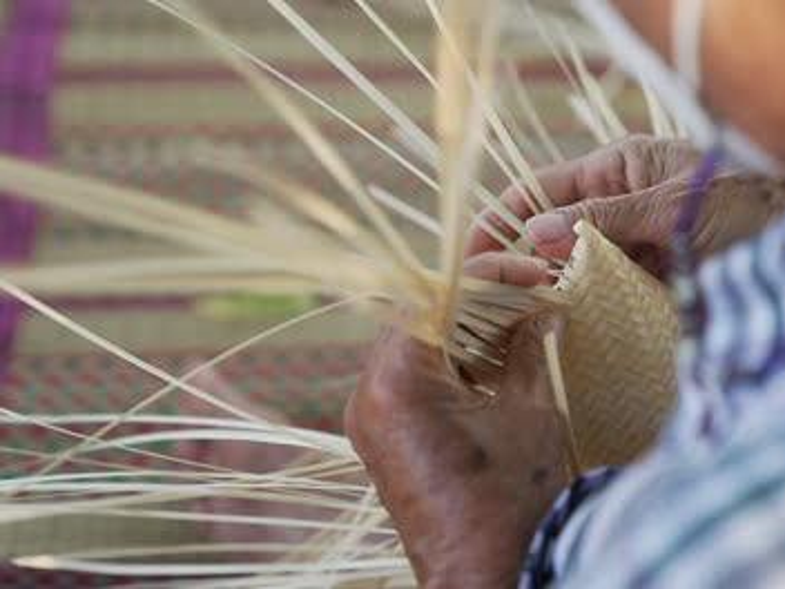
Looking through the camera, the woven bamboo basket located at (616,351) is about 955 mm away.
